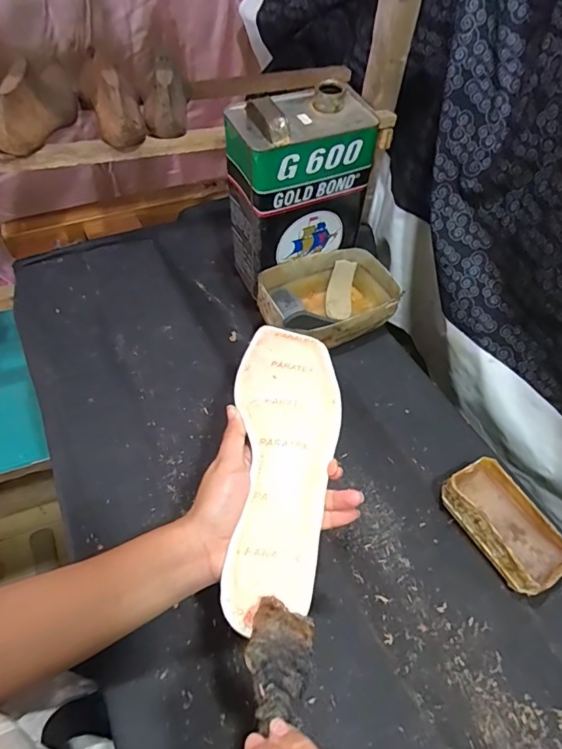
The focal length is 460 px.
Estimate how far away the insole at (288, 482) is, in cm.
36.1
